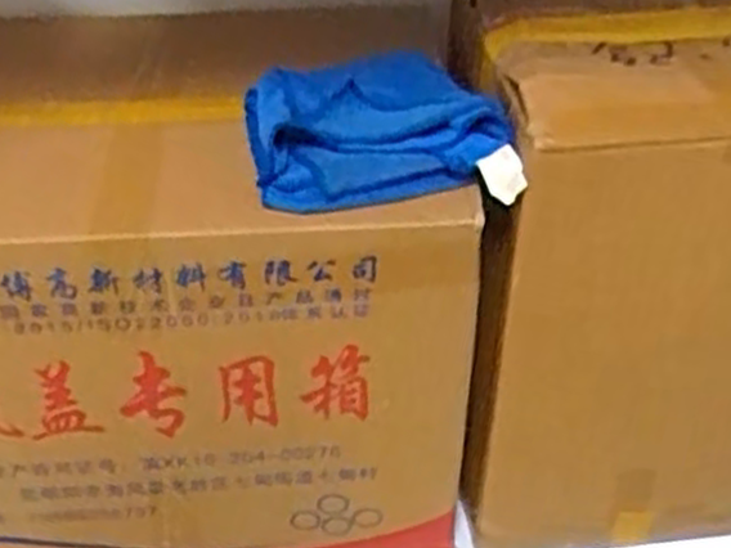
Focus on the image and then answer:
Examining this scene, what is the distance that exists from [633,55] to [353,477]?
0.46 meters

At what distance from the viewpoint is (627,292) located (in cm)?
84.5

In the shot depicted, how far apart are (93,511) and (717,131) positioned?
0.66 meters

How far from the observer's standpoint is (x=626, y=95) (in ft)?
2.55

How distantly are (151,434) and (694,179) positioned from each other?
0.51 m

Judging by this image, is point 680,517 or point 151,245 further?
point 680,517

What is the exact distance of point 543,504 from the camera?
3.312 feet

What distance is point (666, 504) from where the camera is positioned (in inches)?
40.05

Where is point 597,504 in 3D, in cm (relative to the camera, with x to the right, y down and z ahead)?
(24.4, 24.3, 100.7)

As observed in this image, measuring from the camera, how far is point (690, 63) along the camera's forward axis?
0.81 m

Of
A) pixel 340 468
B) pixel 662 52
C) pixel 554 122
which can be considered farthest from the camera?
pixel 340 468

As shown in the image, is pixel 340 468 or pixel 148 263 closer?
pixel 148 263

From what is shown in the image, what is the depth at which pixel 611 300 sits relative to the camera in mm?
853

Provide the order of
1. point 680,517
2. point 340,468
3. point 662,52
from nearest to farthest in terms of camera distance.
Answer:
point 662,52, point 340,468, point 680,517

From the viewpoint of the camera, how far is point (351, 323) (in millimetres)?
822

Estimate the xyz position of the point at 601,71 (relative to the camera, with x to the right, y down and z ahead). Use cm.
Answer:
(18.7, -15.8, 80.1)

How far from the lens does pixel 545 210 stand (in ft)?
2.56

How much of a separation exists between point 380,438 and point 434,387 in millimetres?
78

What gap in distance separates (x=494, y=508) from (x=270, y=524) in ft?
0.78

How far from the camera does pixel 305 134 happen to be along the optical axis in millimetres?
804

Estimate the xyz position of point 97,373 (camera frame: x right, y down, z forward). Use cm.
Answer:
(-23.2, 8.7, 83.6)

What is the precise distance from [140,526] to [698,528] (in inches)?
24.12

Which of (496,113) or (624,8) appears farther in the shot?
(624,8)
